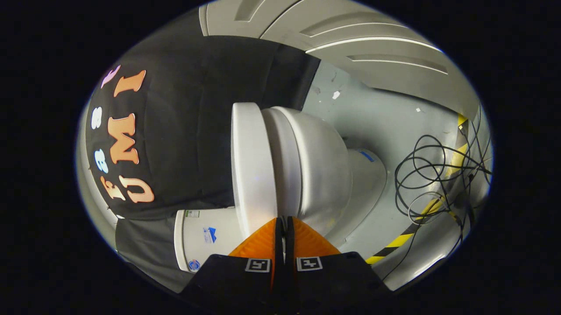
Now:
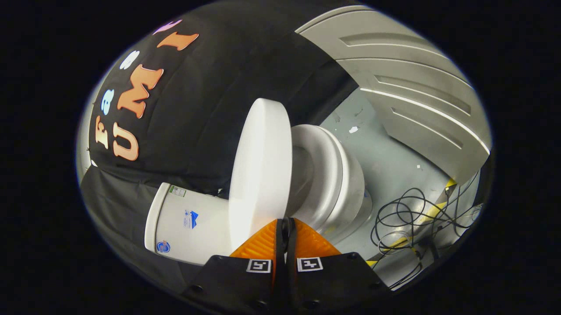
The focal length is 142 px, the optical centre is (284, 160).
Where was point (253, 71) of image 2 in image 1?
[216, 80]
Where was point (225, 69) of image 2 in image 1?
[190, 89]
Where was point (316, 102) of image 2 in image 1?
[291, 84]
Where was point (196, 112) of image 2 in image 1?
[185, 136]
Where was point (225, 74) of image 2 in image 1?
[192, 94]
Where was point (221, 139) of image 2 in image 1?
[221, 152]
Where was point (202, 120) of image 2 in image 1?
[195, 142]
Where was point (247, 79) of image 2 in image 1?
[214, 89]
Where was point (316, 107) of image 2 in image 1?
[294, 88]
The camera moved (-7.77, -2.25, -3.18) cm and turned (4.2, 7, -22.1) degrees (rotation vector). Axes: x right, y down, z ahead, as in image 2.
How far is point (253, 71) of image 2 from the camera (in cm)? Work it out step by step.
Match in image 1: (216, 80)
Lens distortion: too large to triangulate
Estimated depth ≈ 73.2 cm
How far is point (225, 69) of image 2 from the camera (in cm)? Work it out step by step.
Match in image 1: (190, 89)
Lens distortion: too large to triangulate
Estimated depth ≈ 65.8 cm
